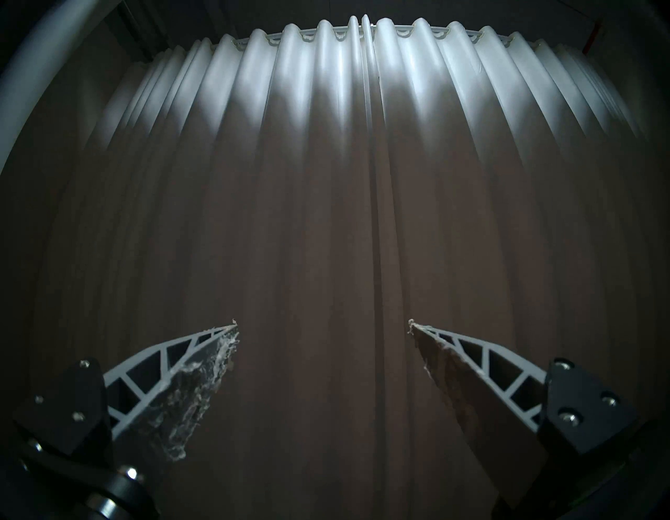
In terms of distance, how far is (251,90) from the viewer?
4.103 ft

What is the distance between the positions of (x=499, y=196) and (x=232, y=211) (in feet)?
3.667

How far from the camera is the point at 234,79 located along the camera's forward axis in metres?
1.281

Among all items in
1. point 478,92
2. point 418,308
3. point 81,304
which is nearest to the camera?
point 418,308

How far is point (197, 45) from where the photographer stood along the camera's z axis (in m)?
1.402

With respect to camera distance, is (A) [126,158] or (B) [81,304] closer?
(B) [81,304]

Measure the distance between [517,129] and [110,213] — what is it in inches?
80.44

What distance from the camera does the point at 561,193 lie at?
0.951m

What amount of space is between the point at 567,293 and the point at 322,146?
117.5cm

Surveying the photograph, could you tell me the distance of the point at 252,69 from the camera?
4.239ft

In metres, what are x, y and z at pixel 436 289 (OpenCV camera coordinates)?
(0.373, 0.109, 0.873)

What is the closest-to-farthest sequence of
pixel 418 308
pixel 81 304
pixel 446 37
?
pixel 418 308 → pixel 81 304 → pixel 446 37

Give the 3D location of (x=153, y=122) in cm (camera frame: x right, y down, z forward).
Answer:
(-99.6, -76.6, 126.2)

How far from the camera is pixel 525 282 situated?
87.8cm

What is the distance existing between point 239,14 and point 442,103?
3.388 metres

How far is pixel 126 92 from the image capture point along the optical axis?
1.412 metres

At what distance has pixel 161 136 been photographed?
1.180 m

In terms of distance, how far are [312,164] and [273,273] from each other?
48.9 centimetres

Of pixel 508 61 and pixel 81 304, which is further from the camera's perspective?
pixel 508 61

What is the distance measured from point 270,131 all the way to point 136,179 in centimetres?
69.3

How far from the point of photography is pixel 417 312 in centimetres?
83.5

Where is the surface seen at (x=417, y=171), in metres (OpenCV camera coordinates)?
(0.357, -0.355, 1.014)

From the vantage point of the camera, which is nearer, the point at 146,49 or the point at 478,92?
the point at 478,92
